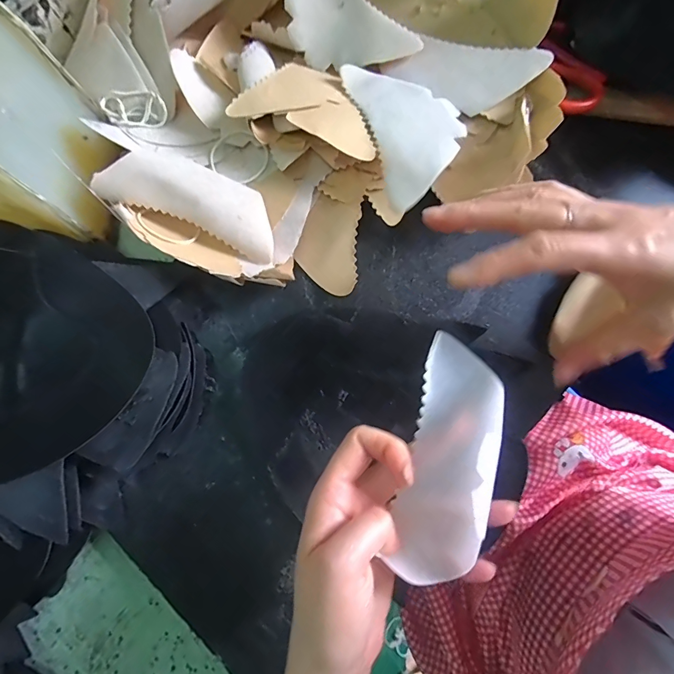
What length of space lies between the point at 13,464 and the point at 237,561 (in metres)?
0.17

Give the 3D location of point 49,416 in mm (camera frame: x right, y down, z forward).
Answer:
(-200, 55, 274)

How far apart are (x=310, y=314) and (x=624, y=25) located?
1.178ft

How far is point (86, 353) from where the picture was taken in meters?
0.29

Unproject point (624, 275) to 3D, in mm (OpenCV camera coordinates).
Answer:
(147, -31, 201)

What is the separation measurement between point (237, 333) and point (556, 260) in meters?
0.23

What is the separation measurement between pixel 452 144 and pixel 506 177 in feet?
0.16

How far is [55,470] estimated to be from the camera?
27.5cm

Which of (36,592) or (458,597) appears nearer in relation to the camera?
(36,592)

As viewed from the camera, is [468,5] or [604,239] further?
[468,5]

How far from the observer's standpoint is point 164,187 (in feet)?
1.02

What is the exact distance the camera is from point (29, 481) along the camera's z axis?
0.27 m

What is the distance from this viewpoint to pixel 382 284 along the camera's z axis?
33.6 centimetres

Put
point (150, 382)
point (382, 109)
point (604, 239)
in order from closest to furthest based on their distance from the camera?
1. point (604, 239)
2. point (150, 382)
3. point (382, 109)

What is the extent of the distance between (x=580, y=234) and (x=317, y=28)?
0.30 m

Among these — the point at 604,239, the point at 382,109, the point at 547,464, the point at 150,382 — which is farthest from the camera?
the point at 547,464

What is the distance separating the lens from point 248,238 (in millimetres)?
311

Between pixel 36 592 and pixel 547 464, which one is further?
pixel 547 464

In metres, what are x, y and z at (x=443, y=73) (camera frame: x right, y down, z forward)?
(0.088, -0.219, 0.328)

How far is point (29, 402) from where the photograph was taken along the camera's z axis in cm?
27.4

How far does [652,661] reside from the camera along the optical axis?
20.5cm

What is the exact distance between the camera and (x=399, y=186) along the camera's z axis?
290 millimetres

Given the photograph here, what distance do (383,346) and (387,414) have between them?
5.4 cm
